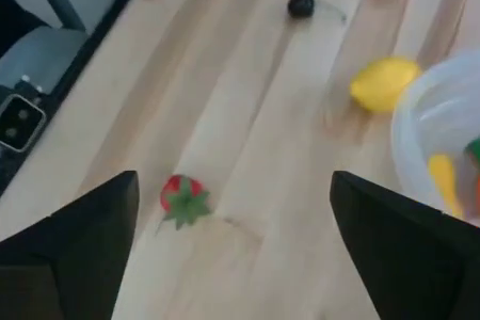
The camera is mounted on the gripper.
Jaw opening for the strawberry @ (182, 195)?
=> About 3.7 centimeters.
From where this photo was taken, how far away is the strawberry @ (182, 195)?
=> About 27.4 centimeters.
